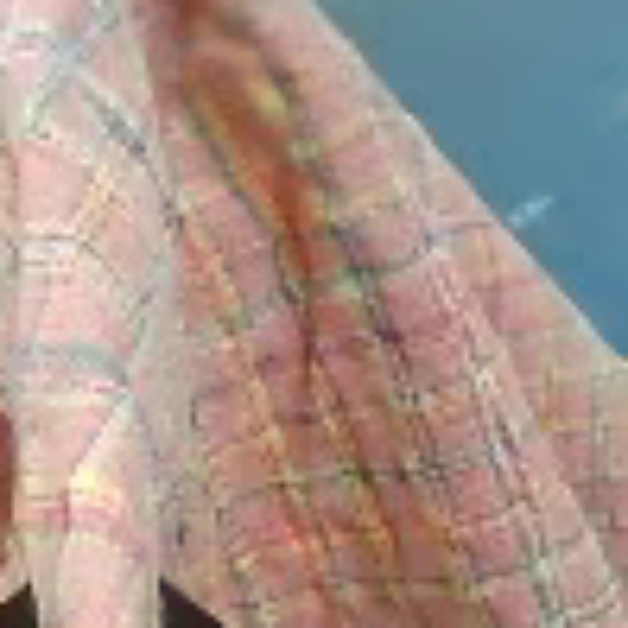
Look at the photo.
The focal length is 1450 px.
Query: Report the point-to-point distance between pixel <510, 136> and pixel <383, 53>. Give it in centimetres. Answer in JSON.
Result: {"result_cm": 8.2}
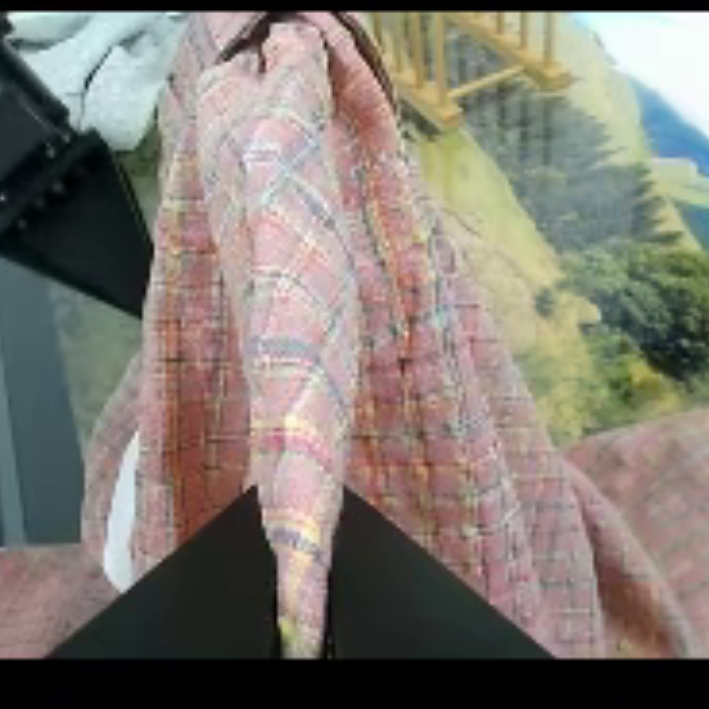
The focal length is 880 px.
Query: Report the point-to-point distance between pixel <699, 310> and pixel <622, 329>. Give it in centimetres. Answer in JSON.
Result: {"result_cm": 4.9}
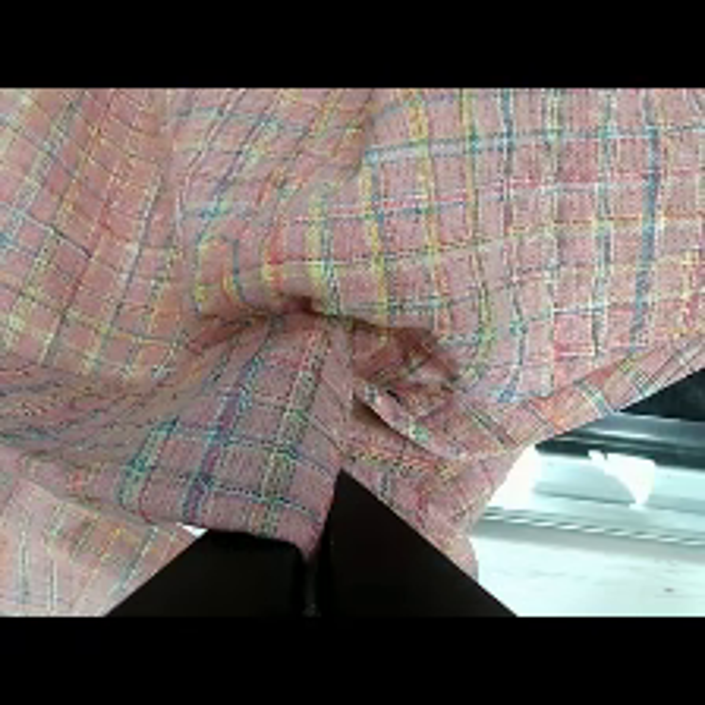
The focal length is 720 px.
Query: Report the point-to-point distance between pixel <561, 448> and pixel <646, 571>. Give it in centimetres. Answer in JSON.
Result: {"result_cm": 7.6}
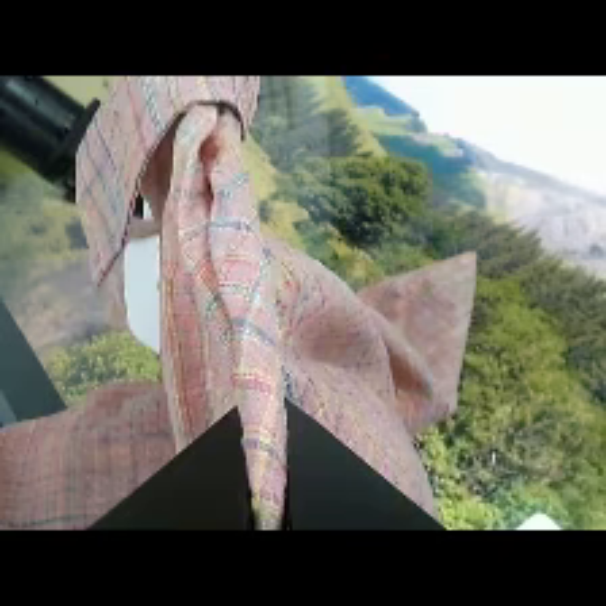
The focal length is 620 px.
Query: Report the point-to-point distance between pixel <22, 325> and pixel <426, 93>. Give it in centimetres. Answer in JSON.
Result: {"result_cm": 54.1}
